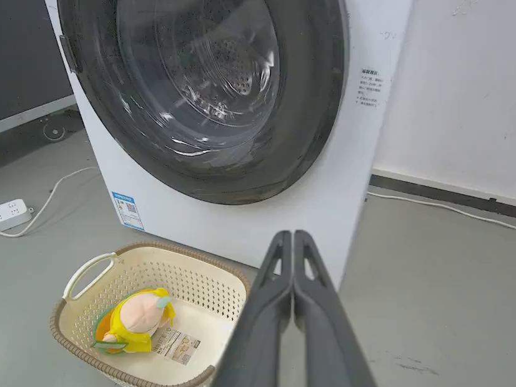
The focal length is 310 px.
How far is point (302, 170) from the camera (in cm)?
47.4
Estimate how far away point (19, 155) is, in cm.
120.5
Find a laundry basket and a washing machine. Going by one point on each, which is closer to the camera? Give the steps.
Laundry basket: pixel (207, 286), depth ≈ 63.2 cm
Washing machine: pixel (232, 88), depth ≈ 53.9 cm
Comparison: 53.9 < 63.2
Answer: washing machine
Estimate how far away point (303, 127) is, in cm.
43.5
